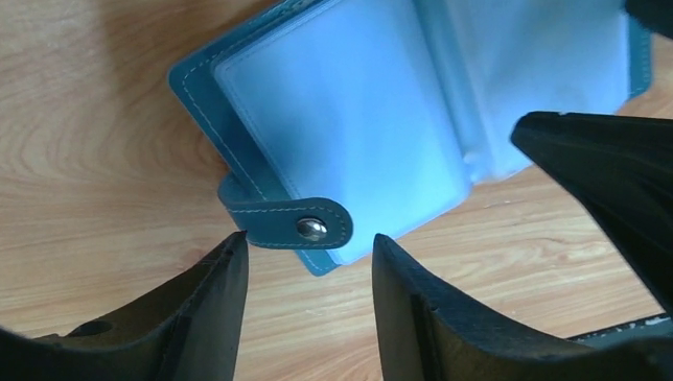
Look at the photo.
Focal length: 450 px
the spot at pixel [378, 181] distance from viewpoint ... 15.9 cm
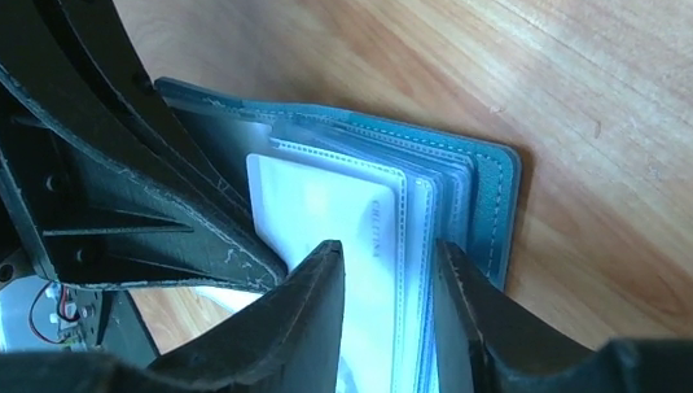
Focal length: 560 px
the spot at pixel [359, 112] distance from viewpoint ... 18.2 cm
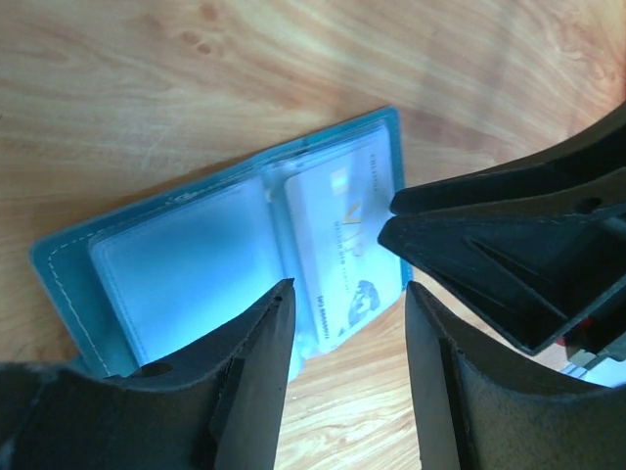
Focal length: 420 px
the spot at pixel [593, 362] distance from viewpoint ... 15.2 cm
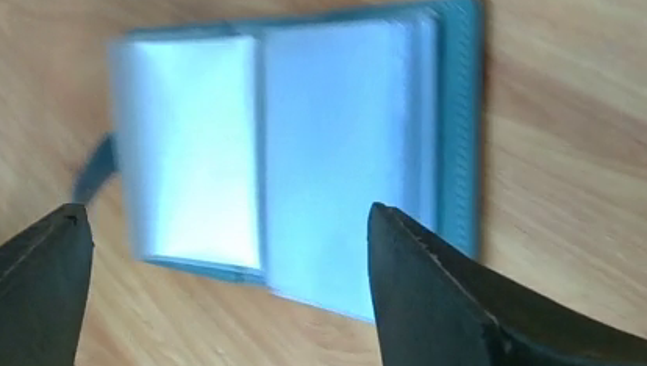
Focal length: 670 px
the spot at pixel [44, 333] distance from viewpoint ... 10.9 cm
